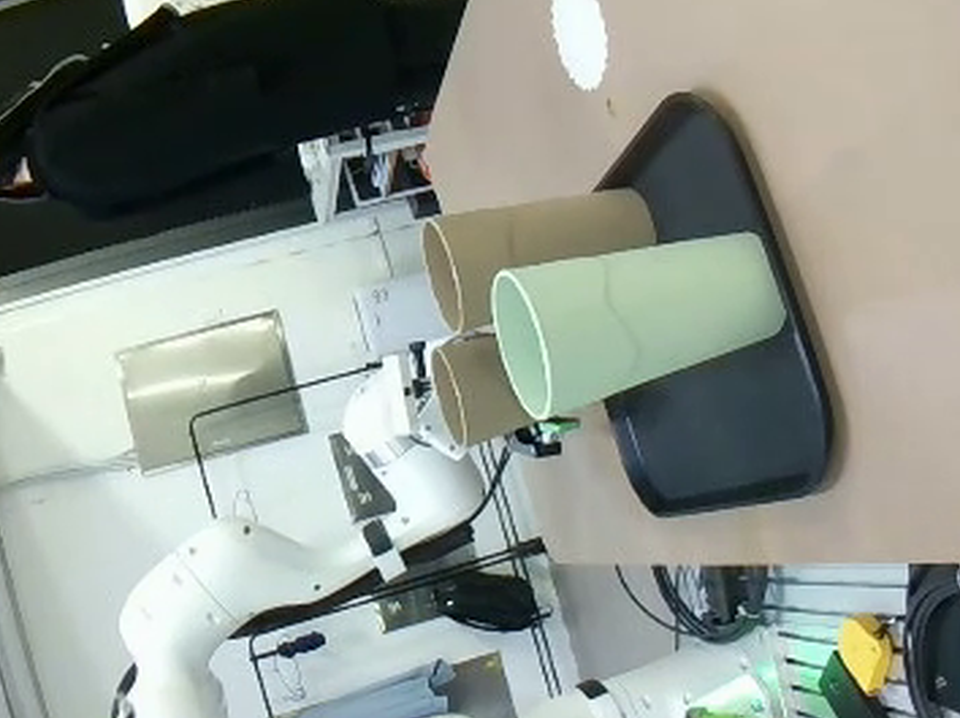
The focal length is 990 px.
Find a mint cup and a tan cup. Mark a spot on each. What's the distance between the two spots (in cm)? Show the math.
Mint cup: at (589, 329), depth ≈ 51.0 cm
Tan cup: at (470, 247), depth ≈ 65.4 cm
Offset in the image plane ≈ 9.0 cm
Depth offset = 65.4 − 51.0 = 14.4 cm
Straight-line distance = √(offset in the image plane² + depth offset²) = √(9.0² + 14.4²) = 17.0 cm
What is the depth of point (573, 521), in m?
1.108
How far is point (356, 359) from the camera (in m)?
4.451
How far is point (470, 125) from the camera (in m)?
1.057
